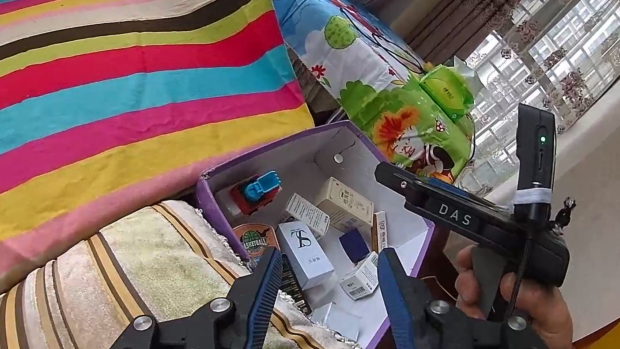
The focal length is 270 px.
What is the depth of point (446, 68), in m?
0.560
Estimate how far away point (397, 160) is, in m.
0.550
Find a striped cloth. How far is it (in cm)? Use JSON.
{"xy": [134, 63], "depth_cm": 25.9}
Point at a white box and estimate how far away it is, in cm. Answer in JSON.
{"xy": [311, 266], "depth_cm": 31.5}
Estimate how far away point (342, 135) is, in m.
0.474
